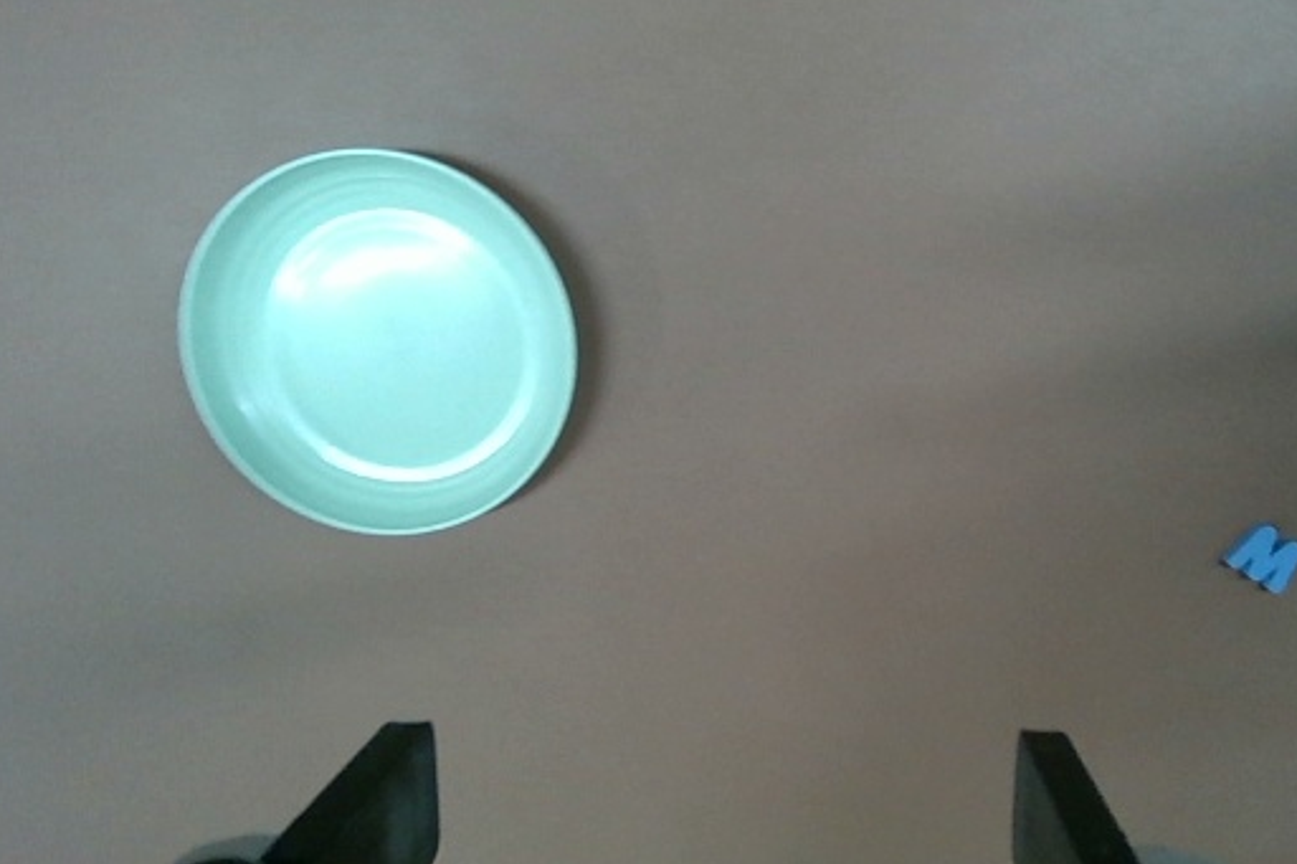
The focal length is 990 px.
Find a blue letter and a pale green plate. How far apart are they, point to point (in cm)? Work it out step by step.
Blue letter: at (1265, 561), depth ≈ 56.1 cm
Pale green plate: at (373, 310), depth ≈ 51.5 cm
Offset in the image plane ≈ 51.1 cm
Depth offset = 56.1 - 51.5 = 4.6 cm
Straight-line distance = √(offset in the image plane² + depth offset²) = √(51.1² + 4.6²) = 51.3 cm
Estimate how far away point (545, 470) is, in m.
0.540
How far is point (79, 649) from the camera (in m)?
0.556
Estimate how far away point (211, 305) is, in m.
0.499
